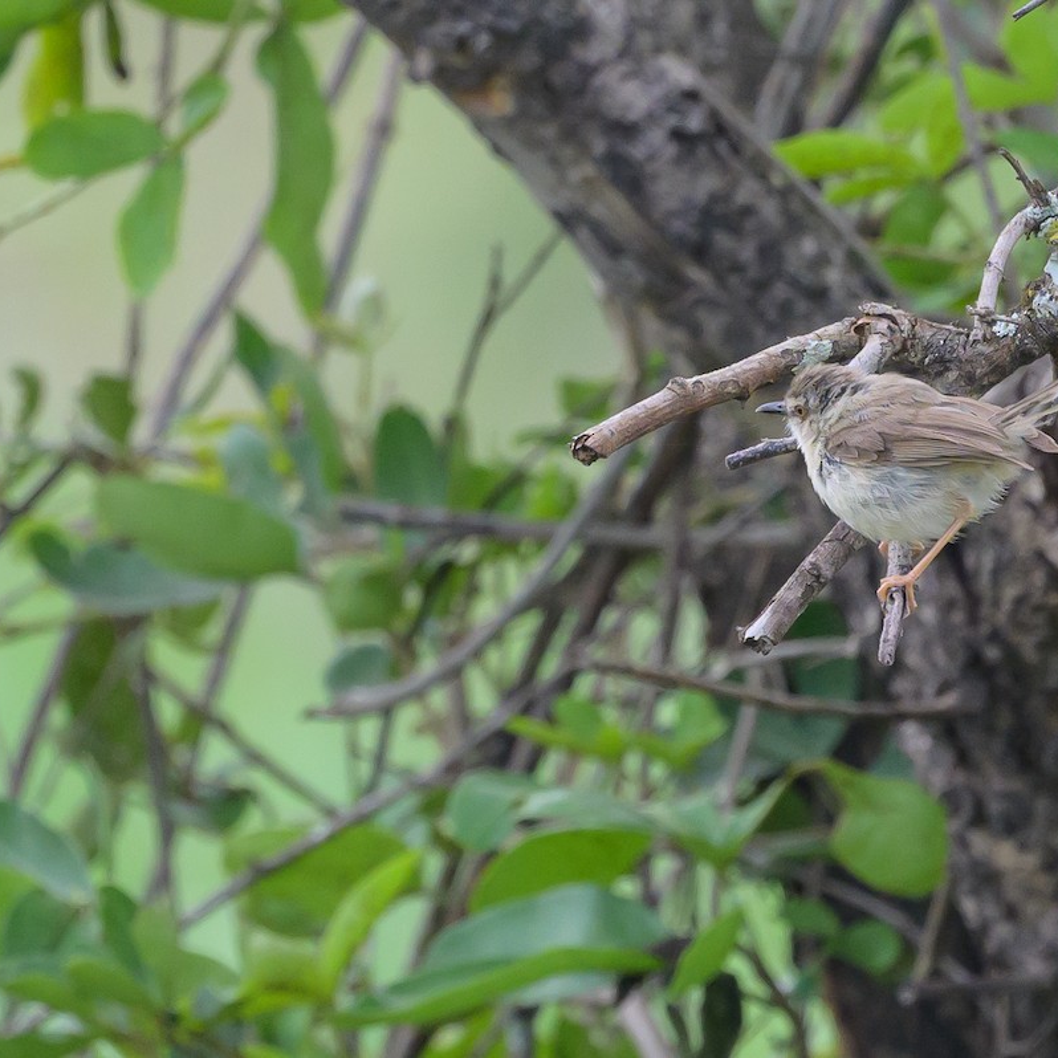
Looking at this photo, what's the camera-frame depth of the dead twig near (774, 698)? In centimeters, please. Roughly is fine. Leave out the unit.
74
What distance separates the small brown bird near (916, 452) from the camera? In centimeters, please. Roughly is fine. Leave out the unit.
54
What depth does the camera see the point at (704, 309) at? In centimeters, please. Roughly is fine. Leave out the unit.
77
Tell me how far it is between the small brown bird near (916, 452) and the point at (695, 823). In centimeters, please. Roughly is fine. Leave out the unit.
24
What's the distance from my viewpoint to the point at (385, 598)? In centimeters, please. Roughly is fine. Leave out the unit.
93
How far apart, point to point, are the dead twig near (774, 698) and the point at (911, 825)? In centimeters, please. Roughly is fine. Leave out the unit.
7
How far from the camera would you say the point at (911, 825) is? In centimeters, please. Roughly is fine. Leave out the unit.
77
